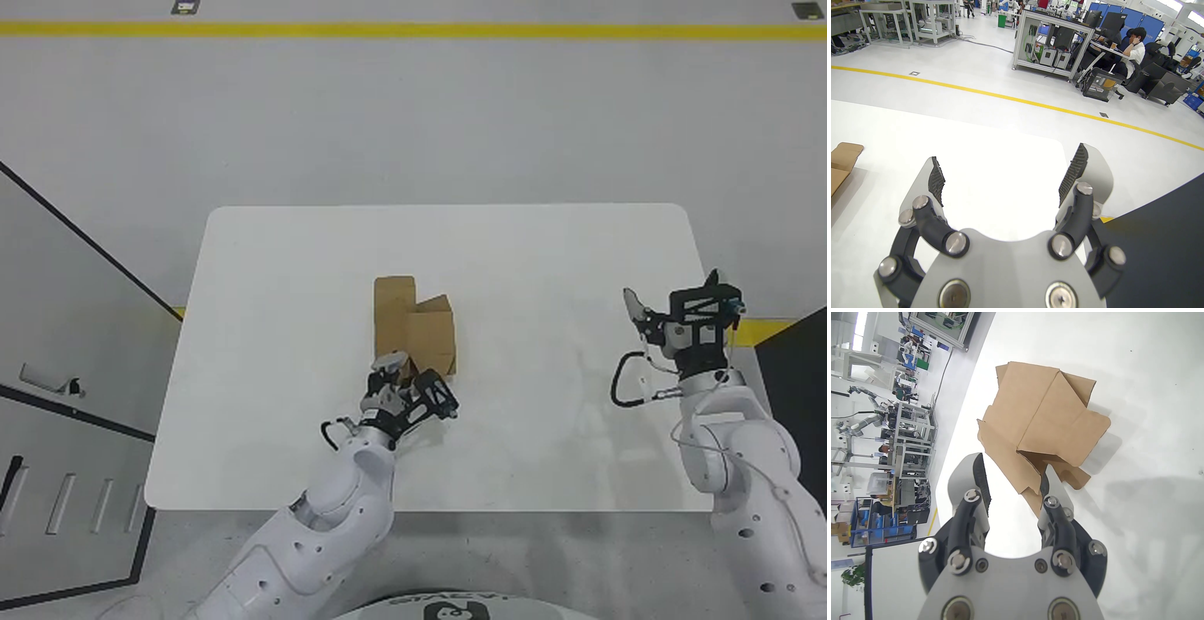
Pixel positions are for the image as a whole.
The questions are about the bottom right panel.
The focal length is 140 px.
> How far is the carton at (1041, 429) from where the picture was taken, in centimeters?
approximately 12.3 centimeters
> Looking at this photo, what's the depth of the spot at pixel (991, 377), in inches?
approximately 11.6 inches
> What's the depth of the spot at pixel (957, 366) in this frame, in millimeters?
approximately 2492 millimeters
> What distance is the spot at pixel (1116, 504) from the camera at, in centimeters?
approximately 11.5 centimeters
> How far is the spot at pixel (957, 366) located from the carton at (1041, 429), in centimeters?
approximately 318.0 centimeters
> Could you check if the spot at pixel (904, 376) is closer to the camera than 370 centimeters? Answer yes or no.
no
